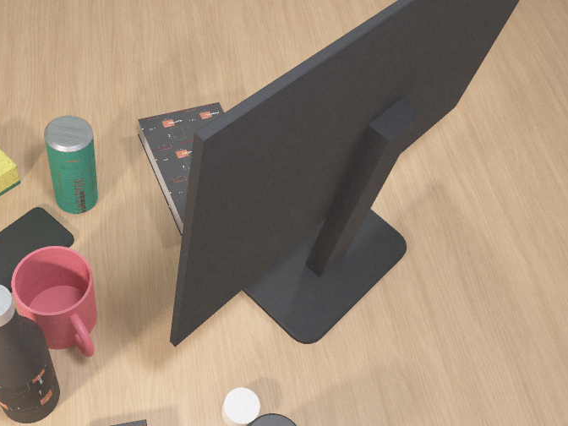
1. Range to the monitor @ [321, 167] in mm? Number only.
584
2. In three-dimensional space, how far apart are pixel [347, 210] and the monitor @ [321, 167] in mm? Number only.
122
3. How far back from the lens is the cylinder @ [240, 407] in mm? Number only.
691
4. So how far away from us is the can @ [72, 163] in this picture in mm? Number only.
718
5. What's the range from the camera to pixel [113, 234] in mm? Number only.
802
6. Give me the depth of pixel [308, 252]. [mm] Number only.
831
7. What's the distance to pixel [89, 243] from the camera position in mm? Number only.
788
